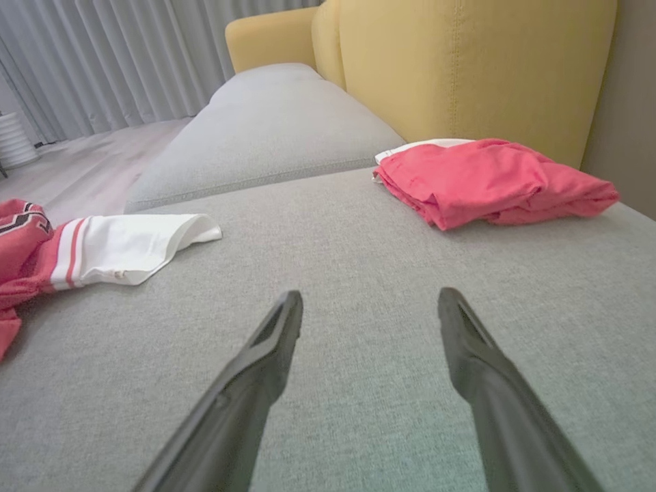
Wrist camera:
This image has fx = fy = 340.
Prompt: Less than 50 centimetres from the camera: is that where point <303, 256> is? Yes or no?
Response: Yes.

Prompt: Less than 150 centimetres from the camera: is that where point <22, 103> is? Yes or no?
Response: No.

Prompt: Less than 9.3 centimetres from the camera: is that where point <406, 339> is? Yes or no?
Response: No.

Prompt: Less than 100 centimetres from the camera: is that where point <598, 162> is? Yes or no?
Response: Yes.

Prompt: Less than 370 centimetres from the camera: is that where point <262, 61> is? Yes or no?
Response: Yes.

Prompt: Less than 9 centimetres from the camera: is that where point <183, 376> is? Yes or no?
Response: No.

